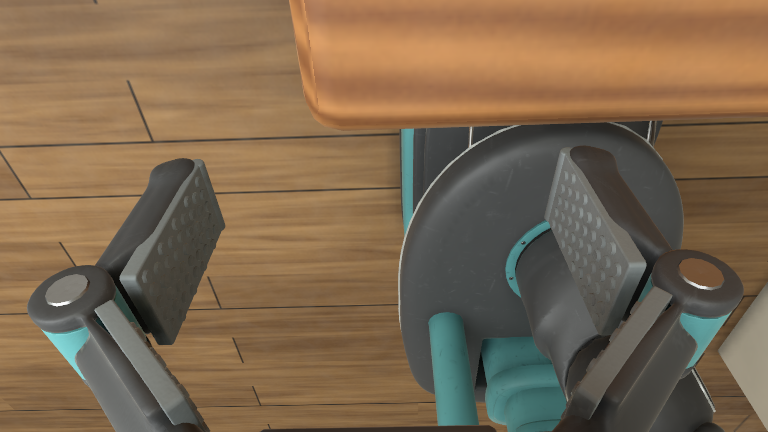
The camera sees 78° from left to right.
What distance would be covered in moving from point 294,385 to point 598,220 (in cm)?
155.4

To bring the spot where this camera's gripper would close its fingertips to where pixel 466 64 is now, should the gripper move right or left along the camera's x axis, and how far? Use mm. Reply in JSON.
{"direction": "right", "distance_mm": 20}

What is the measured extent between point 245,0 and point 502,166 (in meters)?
0.525

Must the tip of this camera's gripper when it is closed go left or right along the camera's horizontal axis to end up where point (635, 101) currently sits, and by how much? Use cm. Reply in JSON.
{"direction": "right", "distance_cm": 6.3}

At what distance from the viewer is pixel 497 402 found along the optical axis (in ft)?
2.245

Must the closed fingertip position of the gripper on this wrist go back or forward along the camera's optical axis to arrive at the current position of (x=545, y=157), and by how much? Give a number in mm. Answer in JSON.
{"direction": "forward", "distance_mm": 362}

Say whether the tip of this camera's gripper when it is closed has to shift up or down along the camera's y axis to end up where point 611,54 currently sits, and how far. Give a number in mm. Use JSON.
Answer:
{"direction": "up", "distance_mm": 29}

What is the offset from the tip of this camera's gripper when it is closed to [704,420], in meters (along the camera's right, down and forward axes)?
(0.272, 0.182, 0.264)

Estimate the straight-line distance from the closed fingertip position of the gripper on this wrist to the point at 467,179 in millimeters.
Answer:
398

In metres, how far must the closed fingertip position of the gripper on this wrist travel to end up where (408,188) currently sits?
0.703

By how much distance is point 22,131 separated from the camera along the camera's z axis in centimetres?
91.7

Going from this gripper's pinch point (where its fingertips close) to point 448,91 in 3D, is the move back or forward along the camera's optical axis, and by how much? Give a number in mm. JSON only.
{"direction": "back", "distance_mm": 22}

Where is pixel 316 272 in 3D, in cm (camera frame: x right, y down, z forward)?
(-16.9, 14.1, 117.7)

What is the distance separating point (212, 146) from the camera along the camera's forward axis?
3.083 ft

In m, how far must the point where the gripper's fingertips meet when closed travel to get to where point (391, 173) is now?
0.851

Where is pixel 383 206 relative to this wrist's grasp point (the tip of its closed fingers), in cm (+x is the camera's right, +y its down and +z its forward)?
(-0.1, -1.3, 90.4)

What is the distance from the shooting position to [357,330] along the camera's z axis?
1.332 m

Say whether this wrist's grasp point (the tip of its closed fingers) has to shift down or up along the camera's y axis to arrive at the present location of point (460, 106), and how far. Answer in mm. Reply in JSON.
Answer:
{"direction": "up", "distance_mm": 19}

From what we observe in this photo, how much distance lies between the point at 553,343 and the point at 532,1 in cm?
46.4

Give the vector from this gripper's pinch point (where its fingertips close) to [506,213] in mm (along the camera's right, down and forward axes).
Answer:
(142, 6, 407)
